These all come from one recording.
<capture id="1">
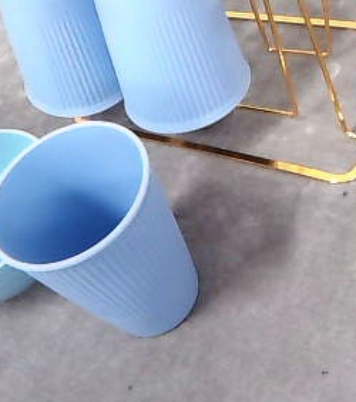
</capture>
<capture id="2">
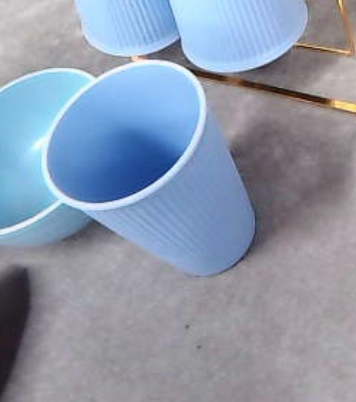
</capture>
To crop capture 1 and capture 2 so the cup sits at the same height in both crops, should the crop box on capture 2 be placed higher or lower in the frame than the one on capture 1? higher
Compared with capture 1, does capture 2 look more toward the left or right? left
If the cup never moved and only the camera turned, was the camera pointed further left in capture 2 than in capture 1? yes
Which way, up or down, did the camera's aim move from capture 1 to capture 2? down
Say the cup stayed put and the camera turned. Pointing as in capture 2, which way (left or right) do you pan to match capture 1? right
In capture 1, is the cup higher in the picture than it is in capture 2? no
